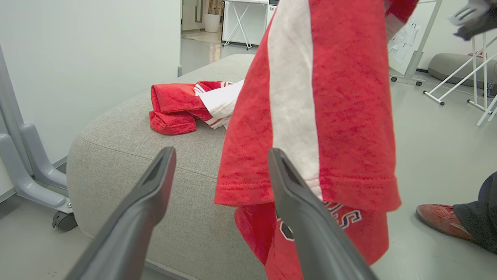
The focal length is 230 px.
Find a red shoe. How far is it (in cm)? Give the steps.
Position in the image: (435, 214)
Endpoints: (443, 233), (451, 205)
Apparent span = sqrt((451 - 443)^2 + (233 - 205)^2) = 29 px
Real span: about 8.9 cm
Distance from the camera = focal length * real span / apparent span = 230 * 8.9 / 29 = 70.6 cm
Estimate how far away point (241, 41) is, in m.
3.48
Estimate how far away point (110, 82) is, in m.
0.89
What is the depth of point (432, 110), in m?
1.73
